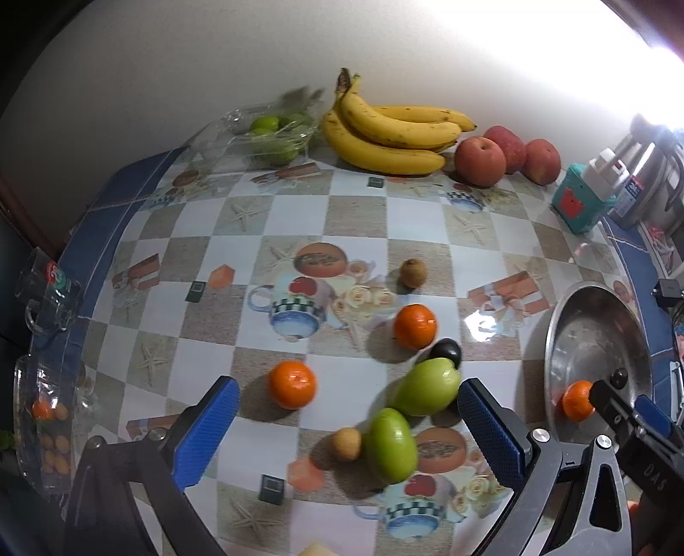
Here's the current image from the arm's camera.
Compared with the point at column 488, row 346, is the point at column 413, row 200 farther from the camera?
Yep
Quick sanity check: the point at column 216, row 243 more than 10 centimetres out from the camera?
Yep
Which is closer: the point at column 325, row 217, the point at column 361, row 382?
The point at column 361, row 382
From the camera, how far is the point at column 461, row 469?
16.7 centimetres
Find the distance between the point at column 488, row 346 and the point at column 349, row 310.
13.2 centimetres
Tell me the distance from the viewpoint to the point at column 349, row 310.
23.1 centimetres
